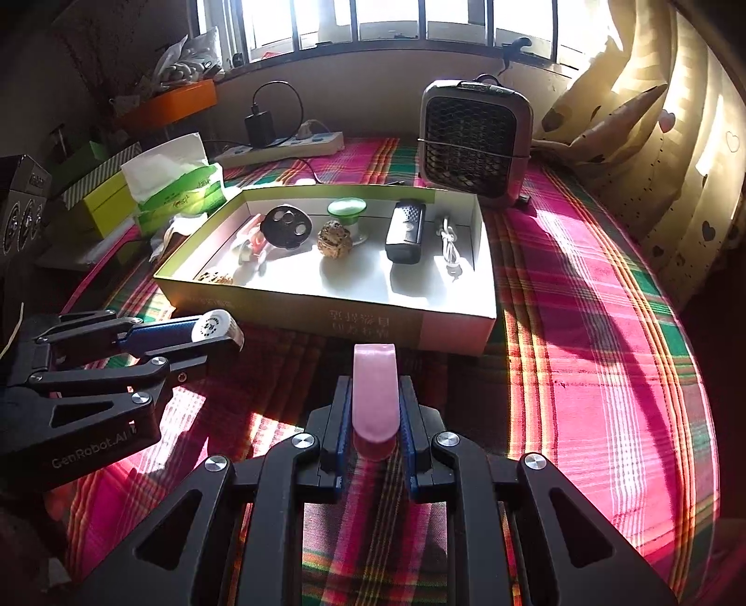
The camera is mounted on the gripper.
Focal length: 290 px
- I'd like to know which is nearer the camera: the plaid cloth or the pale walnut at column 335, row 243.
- That would be the plaid cloth.
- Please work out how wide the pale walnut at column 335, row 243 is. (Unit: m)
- Close to 0.028 m.
